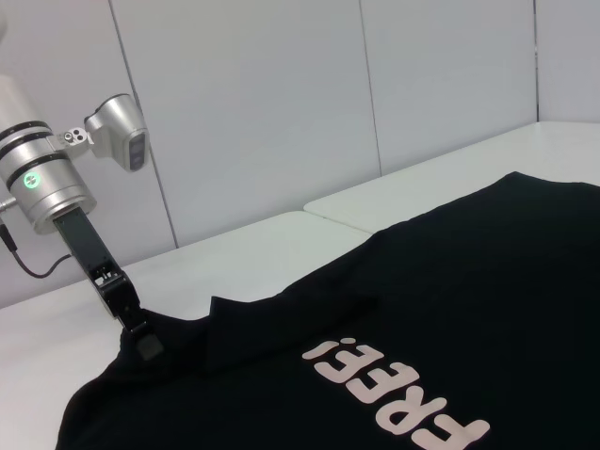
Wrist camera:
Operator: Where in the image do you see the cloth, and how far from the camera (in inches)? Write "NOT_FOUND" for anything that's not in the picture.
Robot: x=489, y=300, 20.5 inches
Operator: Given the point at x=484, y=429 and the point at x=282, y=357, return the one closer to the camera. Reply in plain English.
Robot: Comparing the point at x=484, y=429 and the point at x=282, y=357, the smaller distance from the camera belongs to the point at x=484, y=429.
